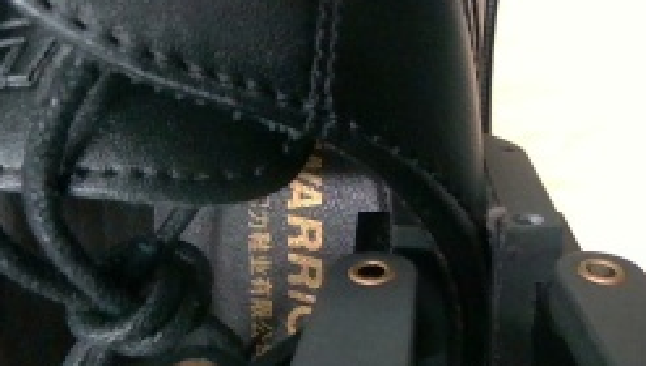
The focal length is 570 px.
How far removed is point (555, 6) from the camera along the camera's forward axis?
22.5 centimetres

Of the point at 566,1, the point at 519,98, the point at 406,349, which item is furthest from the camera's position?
the point at 519,98

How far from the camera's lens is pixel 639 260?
243 mm

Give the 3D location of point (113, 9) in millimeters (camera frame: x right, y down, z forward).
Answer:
(-21, -18, 61)

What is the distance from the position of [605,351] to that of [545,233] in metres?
0.025

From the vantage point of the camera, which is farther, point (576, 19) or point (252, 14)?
point (576, 19)

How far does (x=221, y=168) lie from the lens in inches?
2.88

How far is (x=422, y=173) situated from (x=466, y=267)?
1.8 centimetres

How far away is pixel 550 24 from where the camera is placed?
228 mm

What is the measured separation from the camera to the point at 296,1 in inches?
2.61

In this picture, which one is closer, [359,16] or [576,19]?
[359,16]

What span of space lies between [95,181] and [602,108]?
0.717 feet

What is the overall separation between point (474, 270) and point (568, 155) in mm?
181

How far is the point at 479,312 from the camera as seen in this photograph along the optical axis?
0.086 m

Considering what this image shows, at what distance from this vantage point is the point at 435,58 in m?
0.079

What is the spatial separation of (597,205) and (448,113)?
195 mm

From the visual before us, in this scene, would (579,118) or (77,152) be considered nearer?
(77,152)

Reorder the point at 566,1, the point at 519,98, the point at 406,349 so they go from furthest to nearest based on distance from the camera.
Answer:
the point at 519,98 > the point at 566,1 > the point at 406,349

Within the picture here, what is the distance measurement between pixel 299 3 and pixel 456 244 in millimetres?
41

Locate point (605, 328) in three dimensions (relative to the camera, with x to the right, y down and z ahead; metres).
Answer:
(0.032, 0.017, 0.061)

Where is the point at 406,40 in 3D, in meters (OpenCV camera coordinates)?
(0.011, -0.019, 0.075)

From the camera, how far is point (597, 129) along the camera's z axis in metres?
0.234

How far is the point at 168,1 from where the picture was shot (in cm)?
6.2
